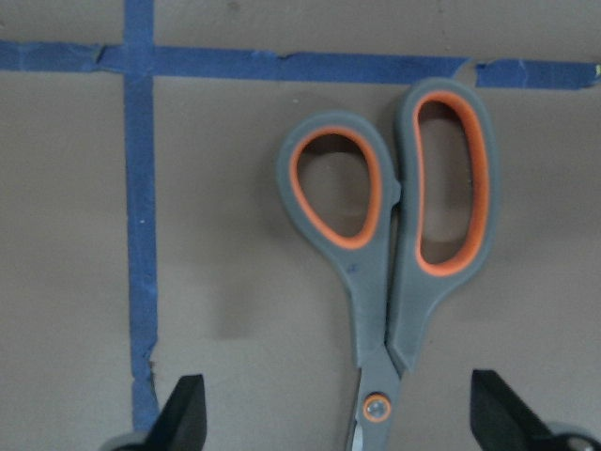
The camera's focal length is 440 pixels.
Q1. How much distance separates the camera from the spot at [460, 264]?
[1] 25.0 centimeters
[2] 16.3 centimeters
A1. [2]

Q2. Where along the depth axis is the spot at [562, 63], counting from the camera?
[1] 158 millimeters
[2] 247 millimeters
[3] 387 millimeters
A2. [1]

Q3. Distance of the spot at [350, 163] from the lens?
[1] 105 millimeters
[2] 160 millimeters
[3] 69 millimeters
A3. [2]

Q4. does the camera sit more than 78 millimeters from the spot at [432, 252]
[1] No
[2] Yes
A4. [2]

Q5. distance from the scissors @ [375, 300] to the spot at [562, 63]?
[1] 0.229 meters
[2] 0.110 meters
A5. [2]

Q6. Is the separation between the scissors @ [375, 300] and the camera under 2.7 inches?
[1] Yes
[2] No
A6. [2]

